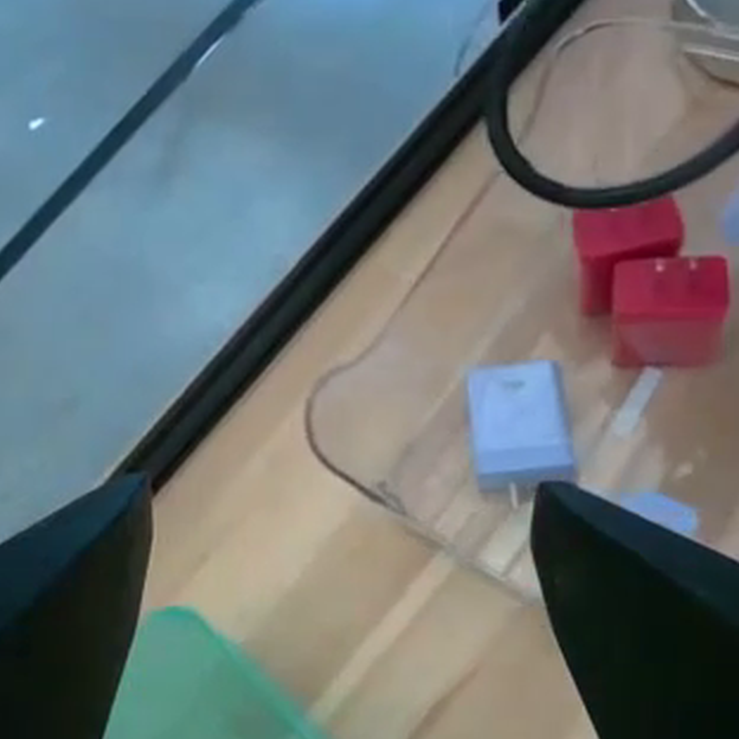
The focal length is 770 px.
What's the minimum gripper opening that fits around the blue block at (522, 432)?
a: 4 centimetres b: 7 centimetres
Answer:
a
At what distance from the camera does the red block at (635, 230) appear?
a: 21 centimetres b: 35 centimetres
Answer:
b
